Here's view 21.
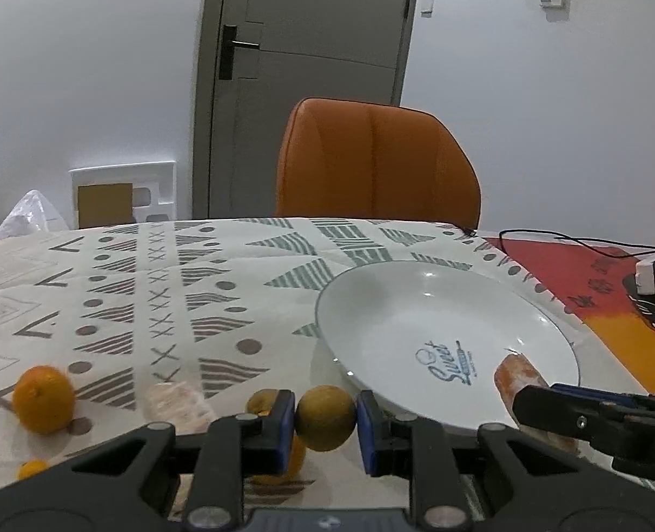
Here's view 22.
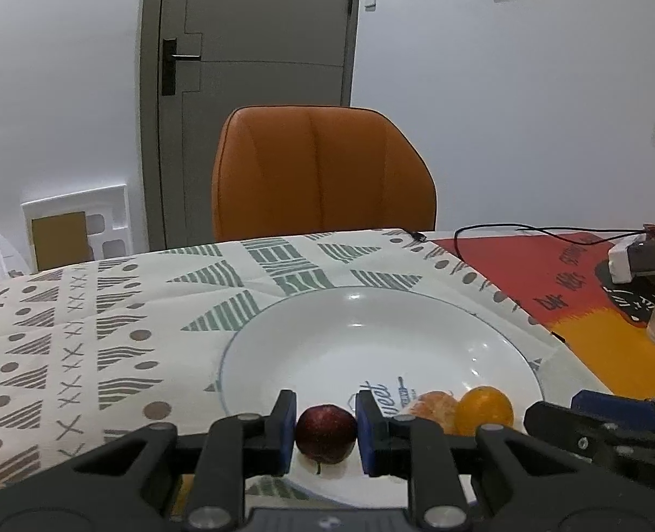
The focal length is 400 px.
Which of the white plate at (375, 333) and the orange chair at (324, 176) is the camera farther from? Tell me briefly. The orange chair lies farther out.
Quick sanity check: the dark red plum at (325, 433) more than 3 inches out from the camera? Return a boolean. true
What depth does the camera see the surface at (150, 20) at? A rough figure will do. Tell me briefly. I'd estimate 49 inches.
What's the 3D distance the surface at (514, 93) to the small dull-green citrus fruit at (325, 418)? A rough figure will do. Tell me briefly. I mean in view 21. That's roughly 51 inches.
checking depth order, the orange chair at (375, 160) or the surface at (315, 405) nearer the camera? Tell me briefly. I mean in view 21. Going with the surface at (315, 405).
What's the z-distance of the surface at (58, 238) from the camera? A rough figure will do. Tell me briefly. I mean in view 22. 54 inches, roughly.
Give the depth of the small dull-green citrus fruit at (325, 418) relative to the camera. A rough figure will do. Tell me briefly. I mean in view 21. Estimated at 5 inches.
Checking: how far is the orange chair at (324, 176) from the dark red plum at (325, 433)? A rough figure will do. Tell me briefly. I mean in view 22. Roughly 29 inches in a straight line.
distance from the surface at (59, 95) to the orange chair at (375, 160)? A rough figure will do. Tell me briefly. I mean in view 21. It comes to 54 inches.
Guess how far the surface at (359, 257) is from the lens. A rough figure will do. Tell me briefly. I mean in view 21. I'd say 18 inches.
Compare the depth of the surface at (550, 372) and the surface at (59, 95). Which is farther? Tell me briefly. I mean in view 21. The surface at (59, 95) lies farther out.
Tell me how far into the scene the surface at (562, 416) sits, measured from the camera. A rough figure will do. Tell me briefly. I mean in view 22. It's roughly 6 inches from the lens.
